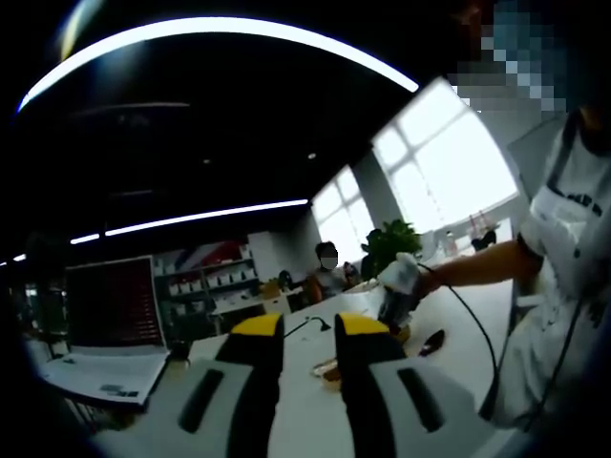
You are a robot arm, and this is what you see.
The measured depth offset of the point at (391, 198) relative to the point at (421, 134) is 0.68 m.
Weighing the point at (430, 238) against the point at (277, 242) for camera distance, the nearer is the point at (430, 238).
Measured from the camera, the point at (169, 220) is 3.10 m away.
